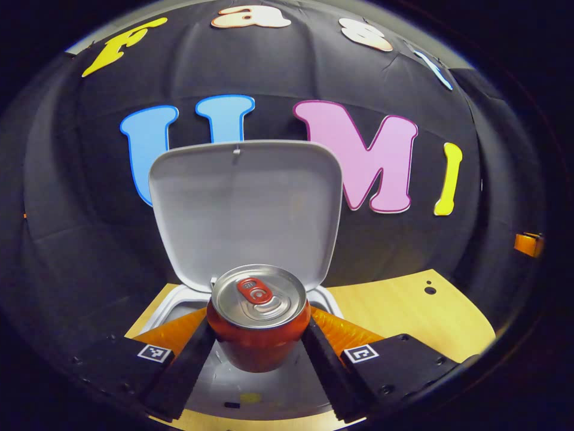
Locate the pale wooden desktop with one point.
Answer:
[415, 311]

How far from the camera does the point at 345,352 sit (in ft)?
0.212

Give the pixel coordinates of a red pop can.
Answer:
(258, 326)

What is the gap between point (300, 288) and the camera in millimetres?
107

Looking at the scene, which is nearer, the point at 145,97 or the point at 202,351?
the point at 202,351

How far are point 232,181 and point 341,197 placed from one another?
0.357 feet

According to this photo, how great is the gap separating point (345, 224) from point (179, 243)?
1.371 ft

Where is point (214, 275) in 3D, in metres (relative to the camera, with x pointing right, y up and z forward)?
(-0.089, -0.085, 0.216)

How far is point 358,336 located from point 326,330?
21 mm

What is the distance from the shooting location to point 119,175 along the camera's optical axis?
34.4cm

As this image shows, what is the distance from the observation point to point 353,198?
0.465 metres

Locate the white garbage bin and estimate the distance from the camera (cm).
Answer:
[164,308], 16.9 cm

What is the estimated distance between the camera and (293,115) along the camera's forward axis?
0.370 metres

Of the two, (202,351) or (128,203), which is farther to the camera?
(128,203)

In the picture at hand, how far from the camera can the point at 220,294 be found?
0.096 meters

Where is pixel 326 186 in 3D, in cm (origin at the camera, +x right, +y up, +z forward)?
(3.9, 3.2, 18.3)

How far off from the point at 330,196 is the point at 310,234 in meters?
0.050

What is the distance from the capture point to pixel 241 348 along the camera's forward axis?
85mm

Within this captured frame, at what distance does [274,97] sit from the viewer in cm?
34.8

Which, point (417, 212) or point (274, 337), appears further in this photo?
point (417, 212)
